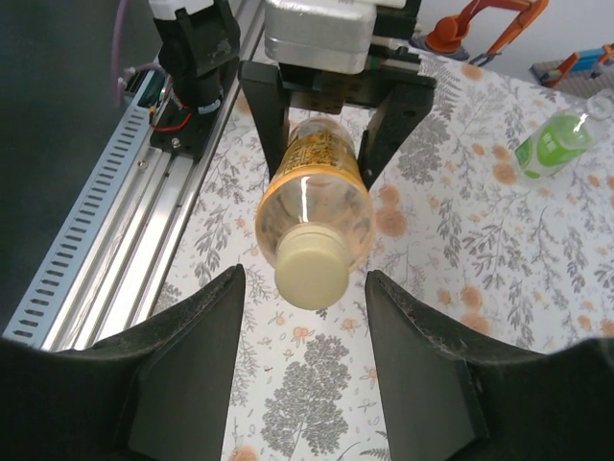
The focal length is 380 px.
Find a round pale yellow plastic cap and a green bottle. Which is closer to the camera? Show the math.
Round pale yellow plastic cap: pixel (312, 268), depth ≈ 14.6 cm
Green bottle: pixel (572, 130), depth ≈ 48.7 cm
Compare the depths: 14.6 < 48.7
Closer: round pale yellow plastic cap
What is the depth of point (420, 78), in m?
0.194
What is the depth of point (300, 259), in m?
0.145
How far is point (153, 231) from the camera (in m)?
0.452
